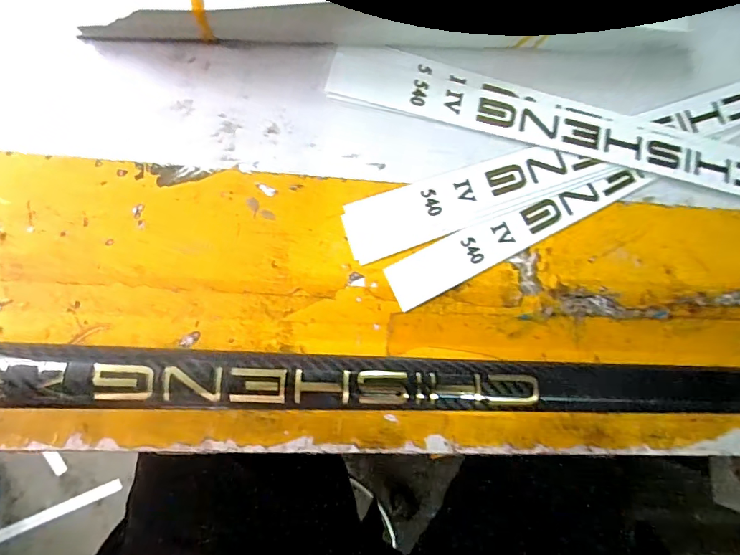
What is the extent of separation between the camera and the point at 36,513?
2.614 ft

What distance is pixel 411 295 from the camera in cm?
18.5

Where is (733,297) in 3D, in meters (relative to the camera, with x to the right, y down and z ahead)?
(0.165, 0.009, 0.199)

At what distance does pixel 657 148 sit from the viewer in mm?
203

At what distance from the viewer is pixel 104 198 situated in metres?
0.179

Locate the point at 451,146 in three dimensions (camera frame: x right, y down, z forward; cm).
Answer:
(3.6, -5.7, 19.4)

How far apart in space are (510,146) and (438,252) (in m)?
0.059

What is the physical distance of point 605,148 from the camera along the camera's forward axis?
200mm

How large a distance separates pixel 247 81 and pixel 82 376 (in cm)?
13.1

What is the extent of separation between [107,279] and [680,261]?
24.4 cm

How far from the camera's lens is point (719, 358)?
189 mm

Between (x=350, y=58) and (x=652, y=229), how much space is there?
156mm

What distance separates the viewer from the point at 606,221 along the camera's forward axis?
0.198 m

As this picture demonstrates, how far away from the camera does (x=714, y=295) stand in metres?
0.197

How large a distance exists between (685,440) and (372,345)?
14.0 cm

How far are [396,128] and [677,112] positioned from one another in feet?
0.441

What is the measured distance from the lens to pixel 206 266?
179mm

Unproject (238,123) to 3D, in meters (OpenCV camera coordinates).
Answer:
(-0.055, -0.065, 0.188)
